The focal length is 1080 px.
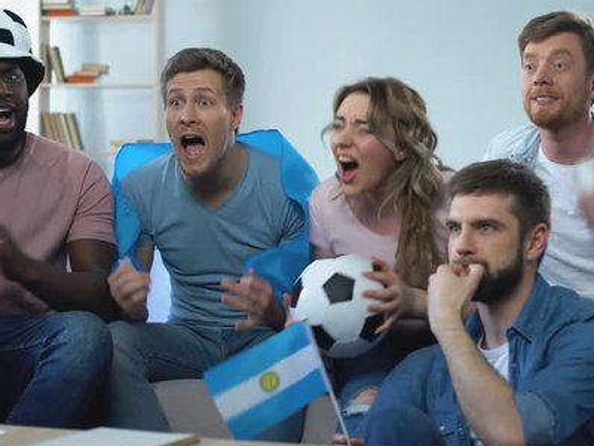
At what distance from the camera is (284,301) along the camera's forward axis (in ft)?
7.97

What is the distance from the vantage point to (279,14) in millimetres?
5775

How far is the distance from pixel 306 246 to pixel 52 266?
61cm

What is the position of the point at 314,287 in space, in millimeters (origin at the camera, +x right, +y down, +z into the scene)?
(36, 137, 2294)

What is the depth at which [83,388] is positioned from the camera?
7.14ft

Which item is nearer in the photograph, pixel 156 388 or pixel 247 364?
pixel 247 364

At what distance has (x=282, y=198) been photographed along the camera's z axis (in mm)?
2689

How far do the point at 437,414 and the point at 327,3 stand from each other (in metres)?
4.06

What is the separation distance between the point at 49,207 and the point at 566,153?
123 cm

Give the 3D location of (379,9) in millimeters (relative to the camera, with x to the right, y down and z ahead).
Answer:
(430, -1114, 5677)

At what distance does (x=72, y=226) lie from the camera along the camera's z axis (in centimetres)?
259

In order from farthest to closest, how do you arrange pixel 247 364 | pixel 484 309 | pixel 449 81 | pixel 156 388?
pixel 449 81 → pixel 156 388 → pixel 484 309 → pixel 247 364

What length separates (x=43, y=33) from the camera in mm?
5652

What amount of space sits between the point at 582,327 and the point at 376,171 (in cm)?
84

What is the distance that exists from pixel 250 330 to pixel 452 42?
343 centimetres

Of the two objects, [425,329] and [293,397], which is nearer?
[293,397]

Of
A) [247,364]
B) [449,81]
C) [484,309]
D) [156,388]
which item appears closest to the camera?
[247,364]

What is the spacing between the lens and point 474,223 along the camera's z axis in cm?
203

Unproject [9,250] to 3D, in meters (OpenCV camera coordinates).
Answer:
(-0.61, 0.06, 2.28)

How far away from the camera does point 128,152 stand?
2.89 meters

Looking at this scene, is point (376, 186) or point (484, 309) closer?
point (484, 309)

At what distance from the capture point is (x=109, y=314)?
2509 millimetres

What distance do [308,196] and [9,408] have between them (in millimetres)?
875
